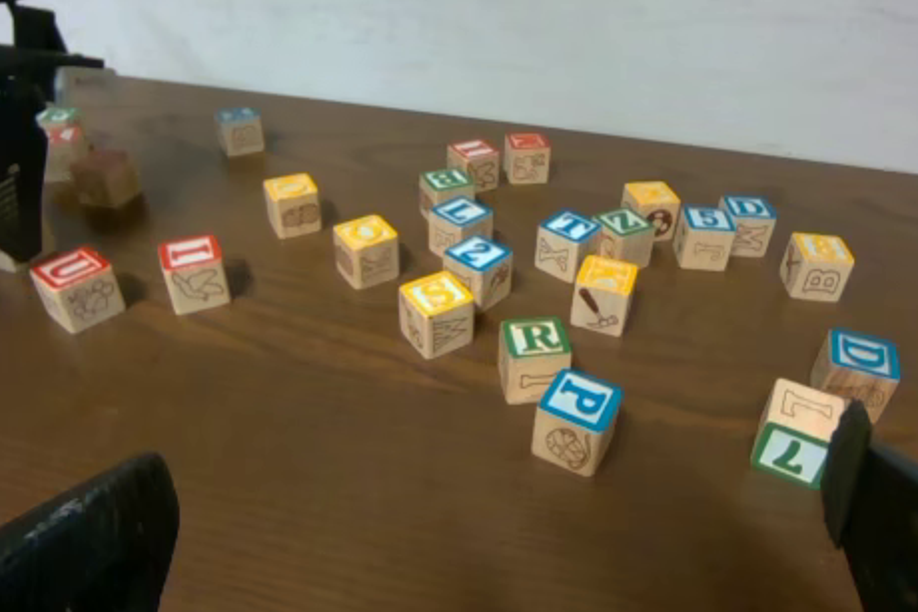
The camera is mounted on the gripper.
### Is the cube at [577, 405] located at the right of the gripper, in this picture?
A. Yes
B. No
A

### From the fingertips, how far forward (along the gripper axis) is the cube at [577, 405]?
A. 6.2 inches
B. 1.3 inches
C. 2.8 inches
A

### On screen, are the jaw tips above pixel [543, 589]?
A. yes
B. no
A

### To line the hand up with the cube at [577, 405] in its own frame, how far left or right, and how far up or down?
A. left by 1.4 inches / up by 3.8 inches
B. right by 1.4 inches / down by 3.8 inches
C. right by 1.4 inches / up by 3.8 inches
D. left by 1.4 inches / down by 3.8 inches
B

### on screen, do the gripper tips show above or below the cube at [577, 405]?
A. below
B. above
A

